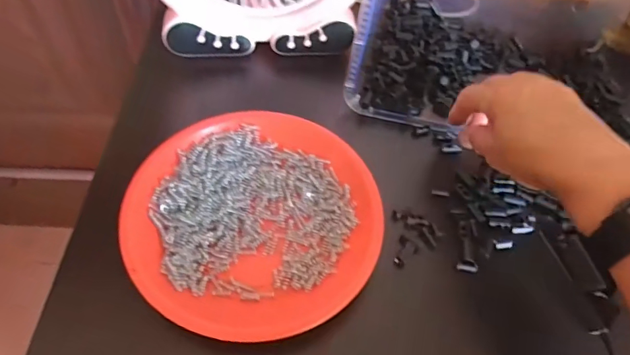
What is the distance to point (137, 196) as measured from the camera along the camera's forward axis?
351 millimetres

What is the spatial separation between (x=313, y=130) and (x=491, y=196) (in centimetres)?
16.6

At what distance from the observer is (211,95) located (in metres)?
0.49

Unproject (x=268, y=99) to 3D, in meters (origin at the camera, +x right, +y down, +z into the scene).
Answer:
(-0.055, -0.091, 0.523)

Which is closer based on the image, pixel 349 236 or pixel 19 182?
pixel 349 236

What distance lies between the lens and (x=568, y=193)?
0.29 m

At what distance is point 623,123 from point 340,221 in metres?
0.30

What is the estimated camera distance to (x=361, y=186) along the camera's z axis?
1.222 ft

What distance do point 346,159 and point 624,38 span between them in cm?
39.4

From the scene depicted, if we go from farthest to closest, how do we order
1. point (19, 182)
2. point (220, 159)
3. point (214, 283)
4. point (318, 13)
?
point (19, 182) → point (318, 13) → point (220, 159) → point (214, 283)

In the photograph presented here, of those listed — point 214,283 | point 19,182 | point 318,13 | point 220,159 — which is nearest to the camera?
point 214,283

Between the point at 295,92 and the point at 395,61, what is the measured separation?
130 millimetres

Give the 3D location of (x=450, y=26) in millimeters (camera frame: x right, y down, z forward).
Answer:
(149, -166, 494)

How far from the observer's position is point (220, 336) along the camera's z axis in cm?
30.3

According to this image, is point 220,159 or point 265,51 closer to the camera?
point 220,159

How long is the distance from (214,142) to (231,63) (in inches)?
5.25

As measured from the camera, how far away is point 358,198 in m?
0.37

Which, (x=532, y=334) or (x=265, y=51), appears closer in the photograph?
(x=532, y=334)

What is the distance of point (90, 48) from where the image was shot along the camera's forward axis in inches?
36.91

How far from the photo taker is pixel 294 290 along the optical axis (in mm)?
336

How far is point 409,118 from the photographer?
437 mm

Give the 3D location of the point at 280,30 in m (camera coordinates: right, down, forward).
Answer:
(-0.037, -0.153, 0.467)

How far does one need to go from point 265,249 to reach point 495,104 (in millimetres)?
204
